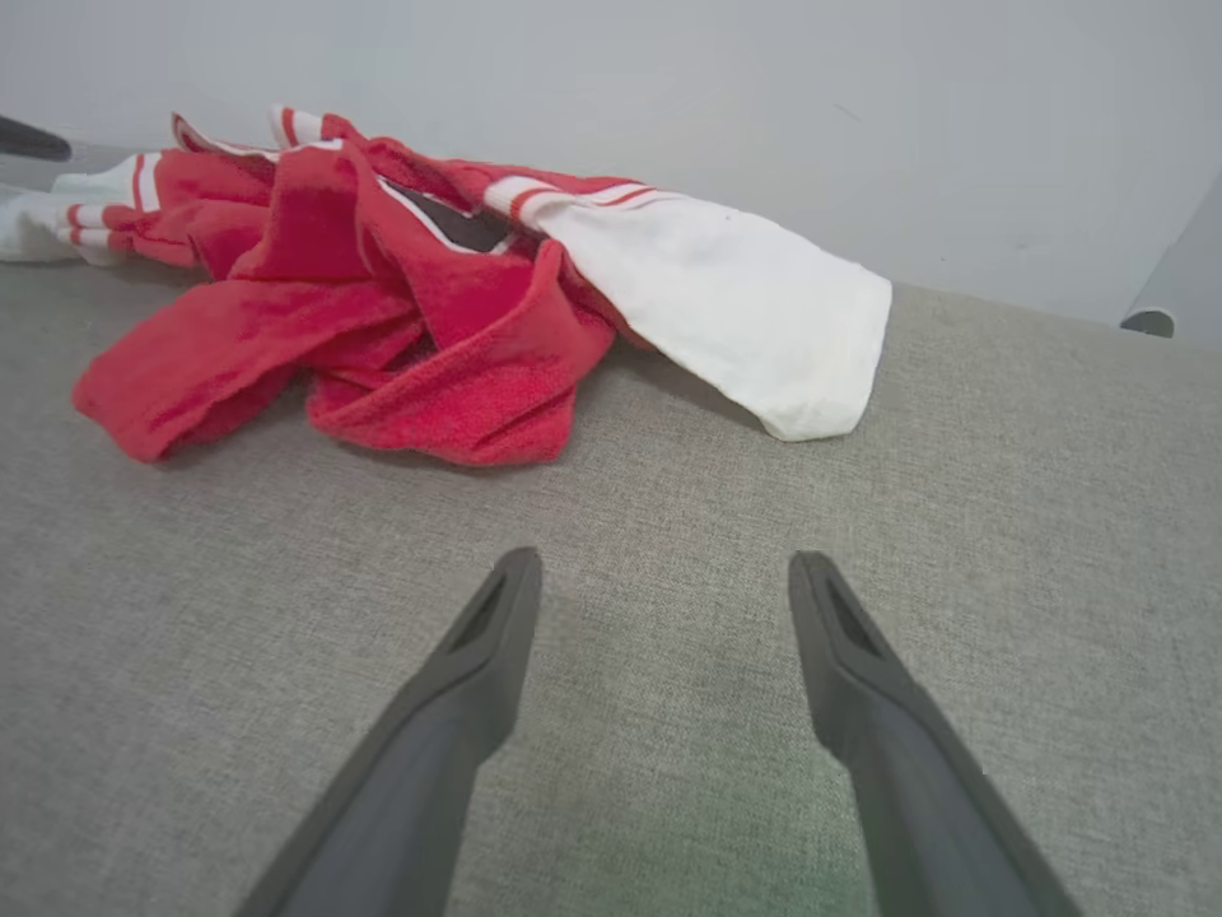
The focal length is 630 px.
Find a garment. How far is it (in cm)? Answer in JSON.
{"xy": [433, 278], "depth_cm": 17.1}
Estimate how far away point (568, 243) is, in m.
0.189
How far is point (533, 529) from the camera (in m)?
0.187
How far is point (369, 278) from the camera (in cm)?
19.2
